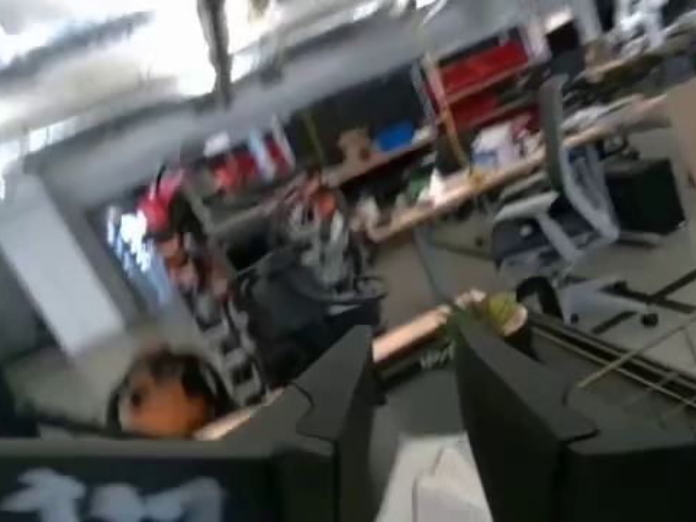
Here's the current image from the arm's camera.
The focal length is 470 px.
Looking at this photo, is the spot at pixel (583, 142) farther from the camera than the spot at pixel (119, 287)? Return a boolean. false
Need depth of the spot at pixel (184, 409) from the camera. approx. 2.77 metres
In the actual world, the spot at pixel (447, 444) is how far from the spot at pixel (68, 113)? approx. 4.64 metres
Could you figure out which of the spot at pixel (42, 210) and the spot at pixel (447, 444) is farther away? the spot at pixel (42, 210)
Let me know the depth of the spot at pixel (68, 113). approx. 4.14 metres
How far is the spot at pixel (186, 44) from me, looking through this camera? approx. 4.16 metres
What is the direct line distance between the spot at pixel (119, 287) and the spot at pixel (583, 142)? approx. 4.28 metres
